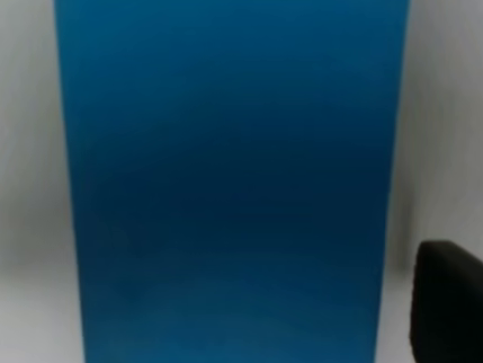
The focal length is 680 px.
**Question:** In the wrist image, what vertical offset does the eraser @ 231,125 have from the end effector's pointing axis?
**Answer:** 3.2 cm up.

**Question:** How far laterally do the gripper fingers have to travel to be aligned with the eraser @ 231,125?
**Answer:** 0.5 cm right.

